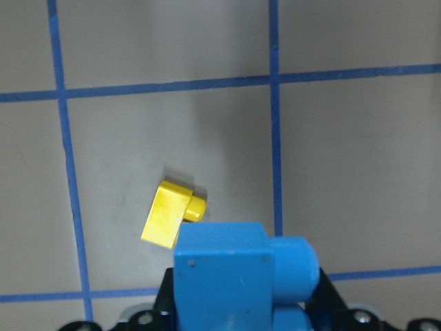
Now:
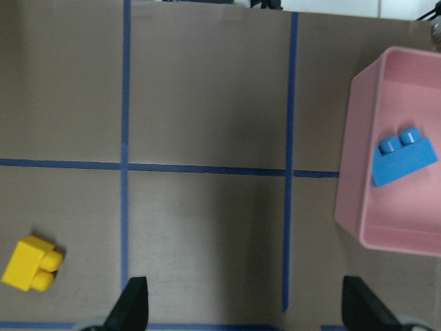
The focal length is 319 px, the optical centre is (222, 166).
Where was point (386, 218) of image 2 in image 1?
out of view
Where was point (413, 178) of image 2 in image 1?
out of view
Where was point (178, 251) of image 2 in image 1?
hidden
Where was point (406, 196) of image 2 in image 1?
out of view
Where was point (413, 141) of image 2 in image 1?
out of view
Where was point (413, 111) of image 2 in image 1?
out of view
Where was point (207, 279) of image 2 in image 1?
hidden
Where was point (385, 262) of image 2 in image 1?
out of view
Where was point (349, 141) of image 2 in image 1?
out of view
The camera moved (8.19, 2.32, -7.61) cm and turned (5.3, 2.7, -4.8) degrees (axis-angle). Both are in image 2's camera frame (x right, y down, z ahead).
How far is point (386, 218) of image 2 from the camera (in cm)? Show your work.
In image 1: out of view, so can't triangulate
Depth by eye ≈ 48.6 cm
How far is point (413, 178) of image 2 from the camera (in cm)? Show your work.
In image 1: out of view, so can't triangulate
Depth by eye ≈ 48.4 cm
